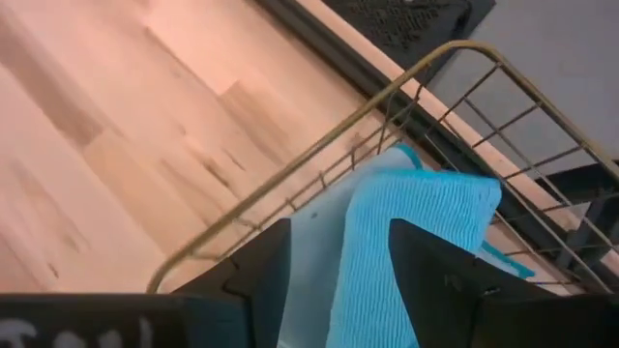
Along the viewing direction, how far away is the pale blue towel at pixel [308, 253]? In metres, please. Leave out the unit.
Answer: 0.191
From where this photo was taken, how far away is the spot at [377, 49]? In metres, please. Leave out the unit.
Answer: 0.293
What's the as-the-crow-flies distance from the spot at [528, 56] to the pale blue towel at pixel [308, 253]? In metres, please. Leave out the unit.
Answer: 1.293
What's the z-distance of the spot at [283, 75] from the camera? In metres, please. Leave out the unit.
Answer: 0.298
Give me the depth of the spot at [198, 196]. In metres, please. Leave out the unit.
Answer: 0.281
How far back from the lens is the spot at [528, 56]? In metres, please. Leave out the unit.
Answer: 1.108
